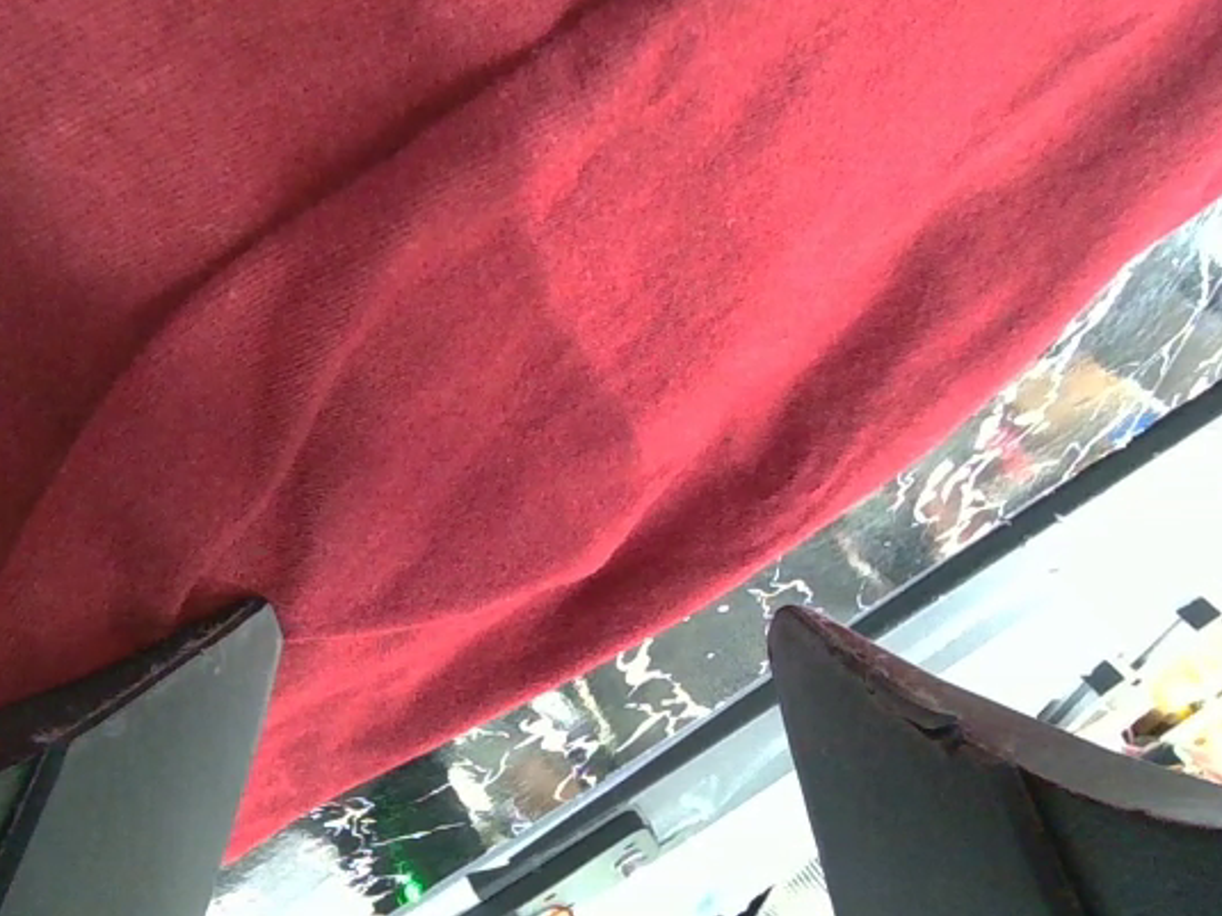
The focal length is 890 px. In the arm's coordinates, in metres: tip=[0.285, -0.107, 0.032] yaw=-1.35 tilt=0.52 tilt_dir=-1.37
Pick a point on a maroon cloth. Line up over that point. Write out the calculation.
Maroon cloth: pixel (448, 304)
Where the gripper would land: (477, 565)
Error right in the image ≈ 0.001 m
Error up in the image ≈ 0.052 m
Image right, in the arm's axes = (cos(yaw), sin(yaw)) = (cos(-1.35), sin(-1.35)) = (0.219, -0.976)
Image up, in the arm's axes = (-sin(yaw), cos(yaw)) = (0.976, 0.219)
Move = error right × image right + error up × image up = 0.001 × (0.219, -0.976) + 0.052 × (0.976, 0.219) = (0.051, 0.010) m
Target = tip + move = (0.285, -0.107) + (0.051, 0.010) = (0.336, -0.097) m
Distance to move = √(0.051² + 0.010²) = 0.052 m
Lined up already (within 0.02 m)? 0.052 ≥ 0.02, so no
